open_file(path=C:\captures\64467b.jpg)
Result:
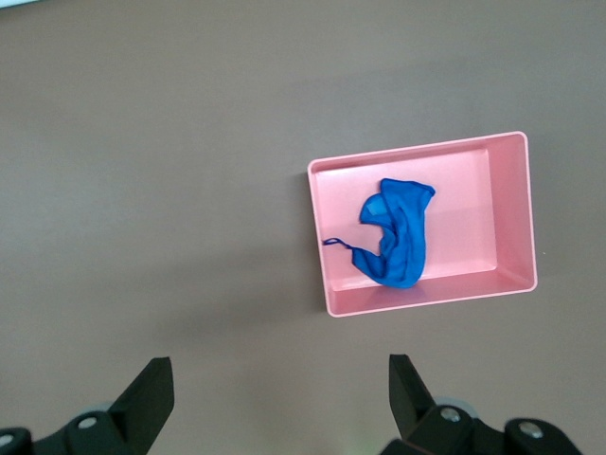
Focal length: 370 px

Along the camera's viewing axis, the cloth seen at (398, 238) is 616 mm out.
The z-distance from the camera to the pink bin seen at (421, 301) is 574 mm.
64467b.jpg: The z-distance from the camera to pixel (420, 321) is 665 mm.
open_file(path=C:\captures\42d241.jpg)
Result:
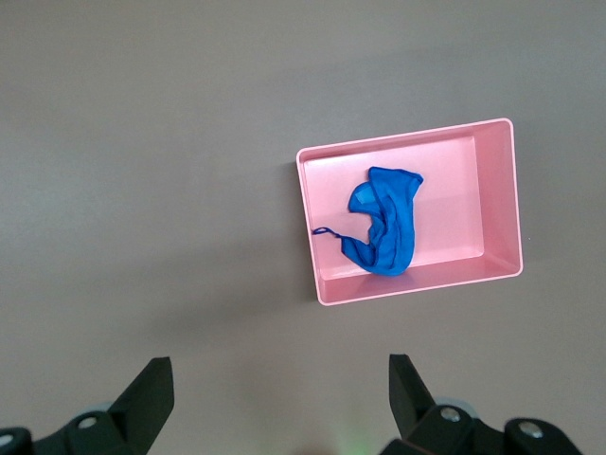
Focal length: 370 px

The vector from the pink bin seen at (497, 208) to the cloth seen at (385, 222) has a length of 182 mm.
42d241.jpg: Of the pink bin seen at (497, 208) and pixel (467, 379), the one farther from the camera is pixel (467, 379).
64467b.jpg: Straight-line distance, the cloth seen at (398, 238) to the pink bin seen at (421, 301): 111 mm.
